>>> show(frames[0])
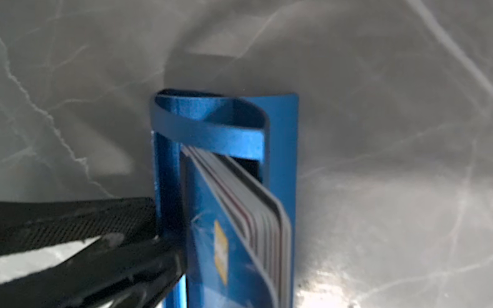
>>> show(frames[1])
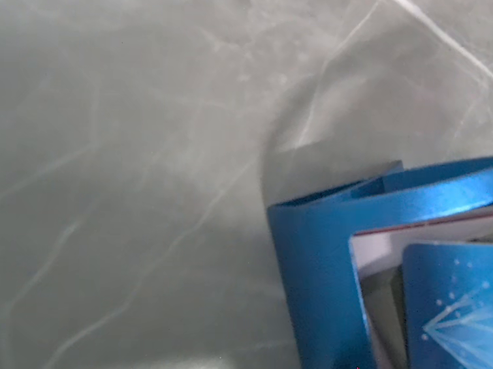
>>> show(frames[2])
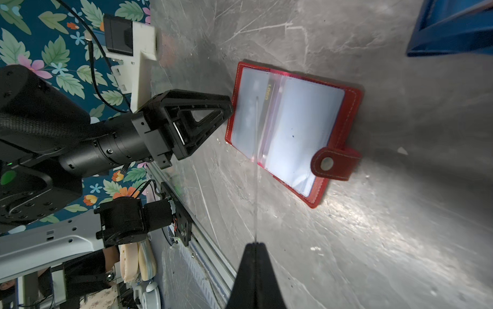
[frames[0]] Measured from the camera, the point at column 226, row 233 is 4 in away.
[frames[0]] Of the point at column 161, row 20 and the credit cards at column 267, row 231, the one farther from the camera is the point at column 161, row 20.
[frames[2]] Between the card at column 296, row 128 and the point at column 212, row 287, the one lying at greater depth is the point at column 212, row 287.
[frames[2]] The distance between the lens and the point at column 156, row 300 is 27 in.
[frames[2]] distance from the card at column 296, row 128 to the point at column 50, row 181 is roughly 10 in
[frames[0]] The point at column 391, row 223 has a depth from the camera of 5 in.
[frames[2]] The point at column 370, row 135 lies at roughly 5 in from the camera.
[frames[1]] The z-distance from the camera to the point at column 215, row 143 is 4 in.
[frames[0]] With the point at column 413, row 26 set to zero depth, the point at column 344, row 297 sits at 1 in.
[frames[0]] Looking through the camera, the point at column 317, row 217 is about 5 in away.
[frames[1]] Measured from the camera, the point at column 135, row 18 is 4 in away.
